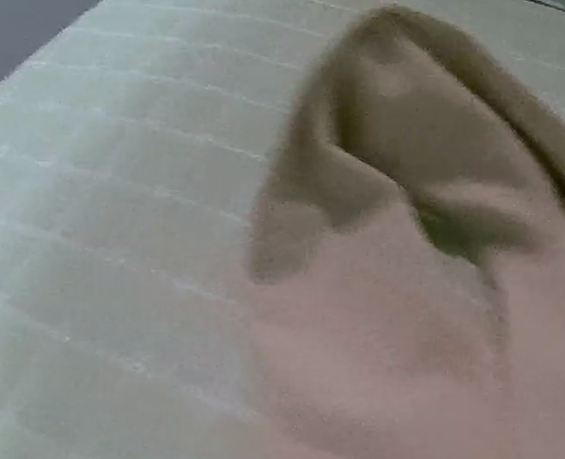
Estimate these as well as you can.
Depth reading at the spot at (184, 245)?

approximately 30.7 centimeters

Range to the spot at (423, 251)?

approximately 30.3 centimeters

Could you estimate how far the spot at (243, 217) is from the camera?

approximately 31.8 centimeters

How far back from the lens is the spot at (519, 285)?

approximately 29.0 centimeters

